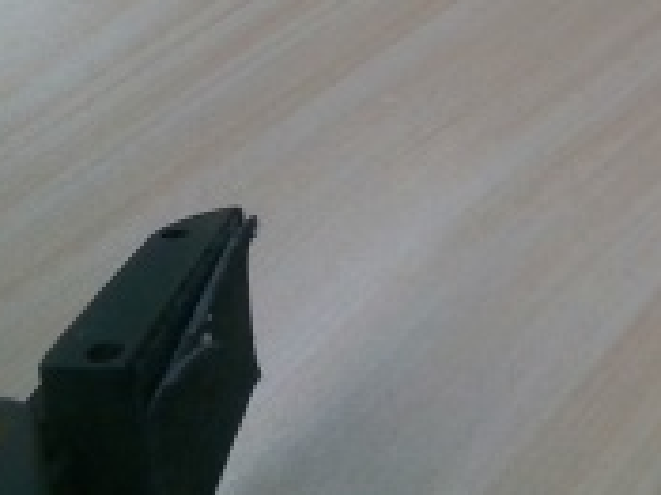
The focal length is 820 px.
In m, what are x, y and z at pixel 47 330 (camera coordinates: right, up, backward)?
(-0.050, -0.015, -0.151)

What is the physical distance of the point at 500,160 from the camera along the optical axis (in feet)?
0.582

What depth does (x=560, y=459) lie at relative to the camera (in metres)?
0.145

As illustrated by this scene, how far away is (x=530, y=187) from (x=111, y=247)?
87mm

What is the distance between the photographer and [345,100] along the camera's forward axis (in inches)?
7.19

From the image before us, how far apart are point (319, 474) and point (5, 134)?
0.093 meters

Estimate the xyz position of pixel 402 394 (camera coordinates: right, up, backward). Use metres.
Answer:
(0.013, -0.027, -0.149)

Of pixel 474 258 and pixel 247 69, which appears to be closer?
pixel 474 258

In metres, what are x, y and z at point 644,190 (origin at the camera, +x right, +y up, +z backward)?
(0.070, 0.013, -0.176)

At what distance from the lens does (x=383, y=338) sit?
155mm

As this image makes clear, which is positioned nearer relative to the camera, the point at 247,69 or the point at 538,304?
the point at 538,304

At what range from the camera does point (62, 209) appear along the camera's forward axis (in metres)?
0.164

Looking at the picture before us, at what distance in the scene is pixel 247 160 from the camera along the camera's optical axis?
0.173m

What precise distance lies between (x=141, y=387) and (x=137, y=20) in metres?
0.138

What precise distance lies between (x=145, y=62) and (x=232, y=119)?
0.081ft

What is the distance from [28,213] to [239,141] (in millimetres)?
43

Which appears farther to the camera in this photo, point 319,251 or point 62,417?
point 319,251

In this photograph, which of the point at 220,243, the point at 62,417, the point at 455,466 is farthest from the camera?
the point at 455,466

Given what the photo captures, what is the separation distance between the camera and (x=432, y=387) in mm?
150

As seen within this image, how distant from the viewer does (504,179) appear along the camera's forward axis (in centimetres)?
17.5

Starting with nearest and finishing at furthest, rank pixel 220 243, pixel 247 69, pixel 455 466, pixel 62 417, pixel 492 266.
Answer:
pixel 62 417 < pixel 220 243 < pixel 455 466 < pixel 492 266 < pixel 247 69

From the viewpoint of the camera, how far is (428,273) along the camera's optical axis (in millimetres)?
162

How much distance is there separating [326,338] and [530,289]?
42mm
